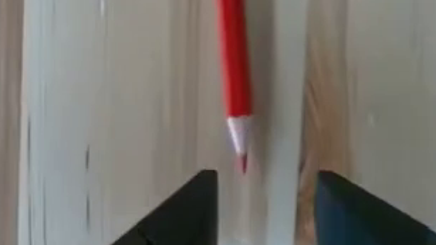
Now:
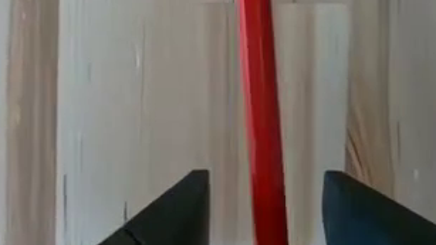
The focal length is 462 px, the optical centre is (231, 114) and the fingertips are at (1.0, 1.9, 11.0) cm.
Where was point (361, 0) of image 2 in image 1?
out of view
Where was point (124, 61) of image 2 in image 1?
[88, 5]
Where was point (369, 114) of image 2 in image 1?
[327, 59]
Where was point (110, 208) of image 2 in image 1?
[72, 150]
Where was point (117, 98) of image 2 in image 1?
[81, 42]
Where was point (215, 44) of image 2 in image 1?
out of view
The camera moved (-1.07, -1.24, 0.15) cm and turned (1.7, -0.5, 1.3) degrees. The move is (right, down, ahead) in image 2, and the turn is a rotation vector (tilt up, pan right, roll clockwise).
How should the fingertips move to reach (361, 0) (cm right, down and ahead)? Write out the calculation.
Match in image 1: out of view, so can't triangulate
Estimated depth ≈ 12.9 cm
Right of the camera = (x - centre x) · depth / focal length = (361 - 231) · 12.9 / 462 = 3.6 cm
Down from the camera = (y - centre y) · depth / focal length = (0 - 114) · 12.9 / 462 = -3.2 cm
From the fingertips = (right, down, depth) - fingertips = (3.6, -3.2, 12.9) - (1.0, 1.9, 11.0) = (2.6, -5.1, 1.9) cm
Between the fingers? no
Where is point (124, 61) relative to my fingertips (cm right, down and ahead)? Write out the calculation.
Match in image 1: (88, 5)
Lens distortion: small
With the camera's turn undone = (88, 5) rotated by (-1.7, 0.5, -1.3) degrees = (91, 23)
Disparity in y = 23 - 61 = -38 px
Pixels from centre = 23 - 114 = -91 px
Depth = (focal length · move down - pixels from centre · move ahead) / disparity = (462 · (-1.24) - (-91) · 0.15) / (-38) = (-572.88 - (-13.65)) / (-38) = -559.23 / (-38) = 14.7 cm
Right of the camera = (x - centre x) · depth / focal length = (124 - 231) · 14.7 / 462 = -3.4 cm
Down from the camera = (y - centre y) · depth / focal length = (61 - 114) · 14.7 / 462 = -1.7 cm
From the fingertips = (right, down, depth) - fingertips = (-3.4, -1.7, 14.7) - (1.0, 1.9, 11.0) = (-4.4, -3.6, 3.7) cm
Between the fingers? no
